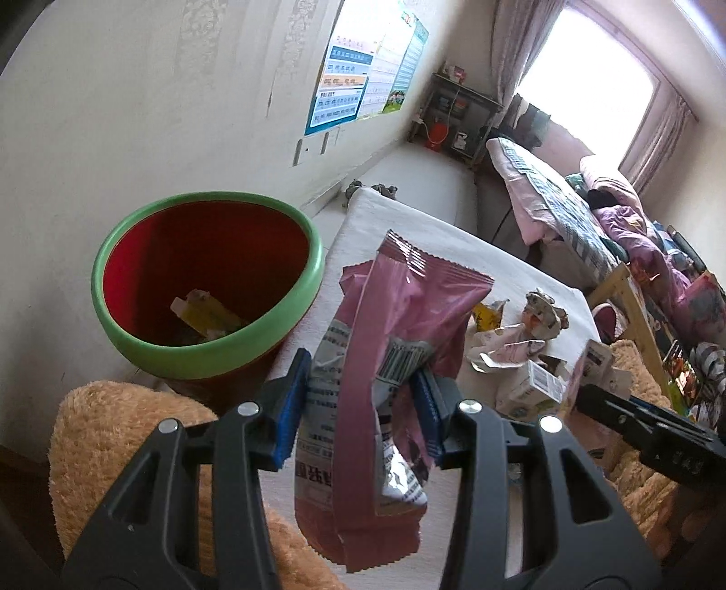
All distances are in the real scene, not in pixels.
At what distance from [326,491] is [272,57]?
2.066 ft

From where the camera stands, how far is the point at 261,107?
0.47 metres

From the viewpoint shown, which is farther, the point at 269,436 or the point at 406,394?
the point at 406,394

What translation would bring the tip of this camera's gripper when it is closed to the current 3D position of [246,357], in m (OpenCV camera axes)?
(-0.080, 0.015, 0.048)

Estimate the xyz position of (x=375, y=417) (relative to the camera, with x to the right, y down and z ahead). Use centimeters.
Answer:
(0.5, 4.2, 8.2)

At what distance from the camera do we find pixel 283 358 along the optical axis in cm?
22.2

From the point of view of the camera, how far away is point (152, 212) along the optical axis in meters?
0.26

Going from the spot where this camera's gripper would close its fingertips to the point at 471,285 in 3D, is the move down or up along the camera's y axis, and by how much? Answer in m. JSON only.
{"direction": "up", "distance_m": 0.035}

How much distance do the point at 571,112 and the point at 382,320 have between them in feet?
10.59

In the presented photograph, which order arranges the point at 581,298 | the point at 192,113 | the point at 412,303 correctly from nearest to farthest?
the point at 412,303, the point at 192,113, the point at 581,298

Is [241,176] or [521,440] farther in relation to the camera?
[241,176]

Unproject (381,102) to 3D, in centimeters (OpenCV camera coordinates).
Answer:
(9.9, -89.2, 114.2)

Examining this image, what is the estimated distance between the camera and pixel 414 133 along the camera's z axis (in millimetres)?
2241

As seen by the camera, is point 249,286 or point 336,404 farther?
point 249,286

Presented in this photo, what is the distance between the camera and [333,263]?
12.31 inches

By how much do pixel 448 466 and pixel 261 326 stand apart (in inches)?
6.18

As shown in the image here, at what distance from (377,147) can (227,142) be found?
1.28 m

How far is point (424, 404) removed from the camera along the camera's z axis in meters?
0.09

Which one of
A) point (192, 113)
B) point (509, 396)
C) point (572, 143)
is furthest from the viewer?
point (572, 143)

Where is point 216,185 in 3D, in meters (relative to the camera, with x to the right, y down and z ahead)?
(-0.291, -0.203, 0.482)

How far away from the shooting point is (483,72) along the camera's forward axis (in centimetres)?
191.0

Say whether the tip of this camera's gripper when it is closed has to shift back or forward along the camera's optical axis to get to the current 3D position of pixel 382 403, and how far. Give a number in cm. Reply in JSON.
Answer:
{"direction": "back", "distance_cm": 3.8}

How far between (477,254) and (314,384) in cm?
39.4

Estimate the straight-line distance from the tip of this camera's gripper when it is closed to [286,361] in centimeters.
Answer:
11.3

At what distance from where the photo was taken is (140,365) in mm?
152

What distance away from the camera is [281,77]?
1.501 feet

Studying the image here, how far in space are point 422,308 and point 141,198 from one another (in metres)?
0.44
